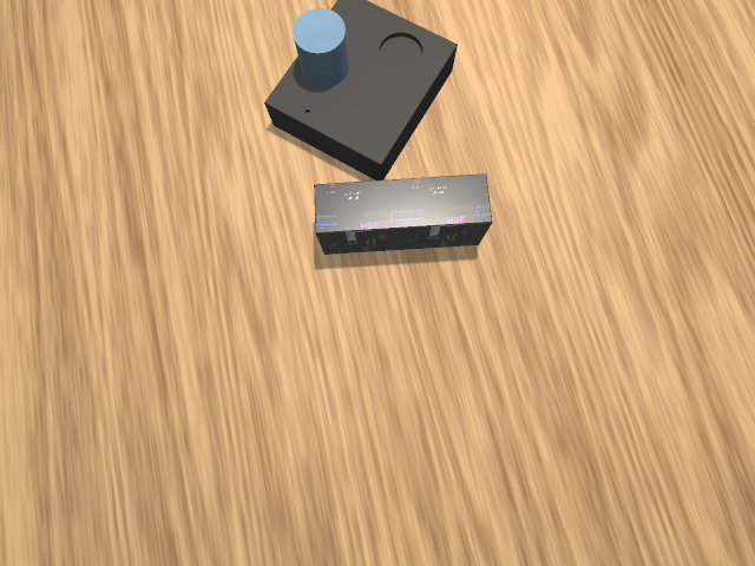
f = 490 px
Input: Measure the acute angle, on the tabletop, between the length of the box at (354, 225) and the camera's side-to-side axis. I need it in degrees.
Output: 3 degrees
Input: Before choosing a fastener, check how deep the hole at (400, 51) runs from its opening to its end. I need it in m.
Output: 0.005 meters
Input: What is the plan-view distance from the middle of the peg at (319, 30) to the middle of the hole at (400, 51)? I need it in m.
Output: 0.069 meters
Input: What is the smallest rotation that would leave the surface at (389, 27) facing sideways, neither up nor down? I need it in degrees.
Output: 88 degrees
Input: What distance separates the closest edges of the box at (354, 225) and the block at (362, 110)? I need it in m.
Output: 0.024 meters
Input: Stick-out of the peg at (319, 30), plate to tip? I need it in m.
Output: 0.044 meters
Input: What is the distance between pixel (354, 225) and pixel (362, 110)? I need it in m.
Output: 0.116 meters
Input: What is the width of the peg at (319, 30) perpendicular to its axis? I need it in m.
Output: 0.043 meters
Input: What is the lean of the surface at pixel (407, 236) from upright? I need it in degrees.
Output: 0 degrees
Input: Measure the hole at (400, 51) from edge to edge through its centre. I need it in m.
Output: 0.039 meters
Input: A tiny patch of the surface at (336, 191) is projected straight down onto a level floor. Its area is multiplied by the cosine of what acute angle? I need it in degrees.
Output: 0 degrees
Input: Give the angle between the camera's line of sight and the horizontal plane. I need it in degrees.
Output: 77 degrees
